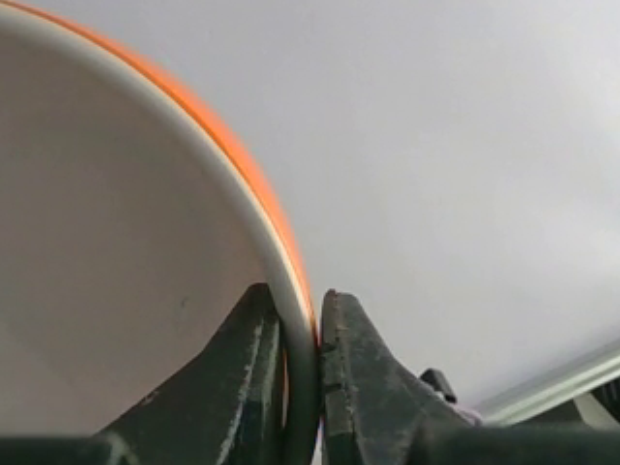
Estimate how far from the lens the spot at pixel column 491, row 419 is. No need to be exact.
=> 100 centimeters.
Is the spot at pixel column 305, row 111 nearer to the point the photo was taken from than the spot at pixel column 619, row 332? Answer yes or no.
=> Yes.
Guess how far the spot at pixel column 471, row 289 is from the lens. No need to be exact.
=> 97 centimeters.
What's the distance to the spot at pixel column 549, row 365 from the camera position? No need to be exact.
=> 103 centimeters.
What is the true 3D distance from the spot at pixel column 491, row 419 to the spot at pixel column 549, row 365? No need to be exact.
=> 10 centimeters.
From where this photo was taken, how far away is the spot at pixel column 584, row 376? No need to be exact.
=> 102 centimeters.
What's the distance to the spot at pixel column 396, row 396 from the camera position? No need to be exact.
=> 9 centimeters.
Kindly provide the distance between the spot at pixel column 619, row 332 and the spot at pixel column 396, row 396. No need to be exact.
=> 103 centimeters.
